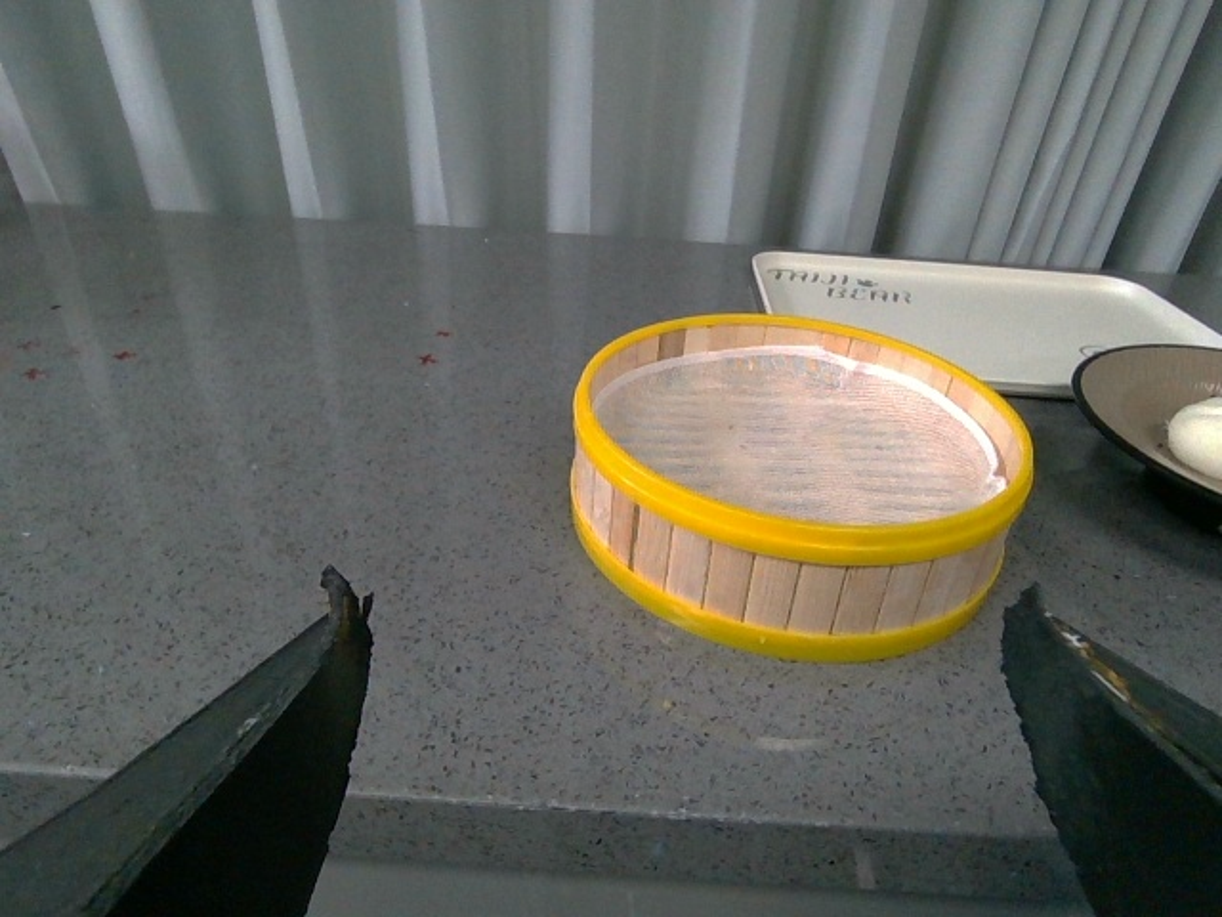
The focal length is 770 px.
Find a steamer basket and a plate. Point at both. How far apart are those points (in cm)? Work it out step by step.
Steamer basket: pixel (770, 583), depth ≈ 29.9 cm
Plate: pixel (1131, 390), depth ≈ 47.1 cm
Gap across the image ≈ 27.9 cm
Depth gap = 47.1 - 29.9 = 17.2 cm
Straight-line distance = sqrt(gap across the image^2 + depth gap^2) = sqrt(27.9^2 + 17.2^2) = 32.8 cm
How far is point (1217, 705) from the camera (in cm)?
30.8
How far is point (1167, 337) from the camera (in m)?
0.656
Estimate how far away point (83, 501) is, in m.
0.385
